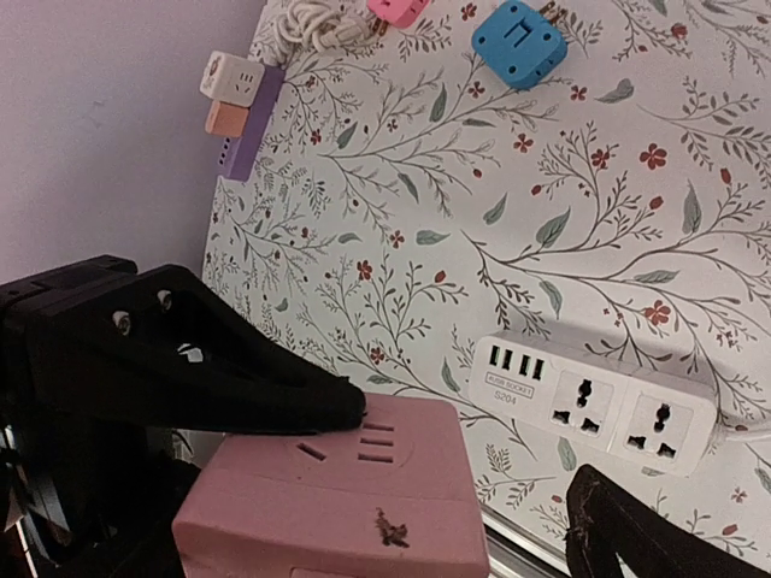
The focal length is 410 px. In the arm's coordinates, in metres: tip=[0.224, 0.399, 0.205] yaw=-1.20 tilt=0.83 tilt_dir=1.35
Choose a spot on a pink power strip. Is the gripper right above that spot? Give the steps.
Pink power strip: at (374, 500)
Going straight down, the gripper lands at: (582, 371)
Offset right in the picture ≈ 0.012 m (measured in the arm's xy plane; from this camera angle, the point appears left of the landing spot)
Offset up in the picture ≈ 0.012 m (measured in the arm's xy plane; from this camera angle, the point appears below the landing spot)
Picture right, in the arm's axes = (cos(yaw), sin(yaw)) = (cos(-1.20), sin(-1.20)) = (0.362, -0.932)
Picture up, in the arm's axes = (-sin(yaw), cos(yaw)) = (0.932, 0.362)
Move = offset right * picture right + offset up * picture up = 0.012 * (0.362, -0.932) + 0.012 * (0.932, 0.362) = (0.016, -0.007) m
Target = tip + move = (0.224, 0.399) + (0.016, -0.007) = (0.240, 0.392) m
Length of the move = sqrt(0.016^2 + (-0.007)^2) = 0.017 m
Lined up (within 0.02 m)? 0.017 < 0.02, so yes
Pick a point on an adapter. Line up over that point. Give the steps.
Adapter: at (518, 42)
Going straight down, the gripper lands at: (582, 371)
Offset right in the picture ≈ -0.034 m
Offset up in the picture ≈ 0.224 m
Picture right, in the arm's axes = (cos(yaw), sin(yaw)) = (cos(-1.20), sin(-1.20)) = (0.362, -0.932)
Picture up, in the arm's axes = (-sin(yaw), cos(yaw)) = (0.932, 0.362)
Move = offset right * picture right + offset up * picture up = -0.034 * (0.362, -0.932) + 0.224 * (0.932, 0.362) = (0.196, 0.113) m
Target = tip + move = (0.224, 0.399) + (0.196, 0.113) = (0.420, 0.512) m
Length of the move = sqrt(0.196^2 + 0.113^2) = 0.226 m
Lined up before the move (within 0.02 m)? 0.226 >= 0.02, so no
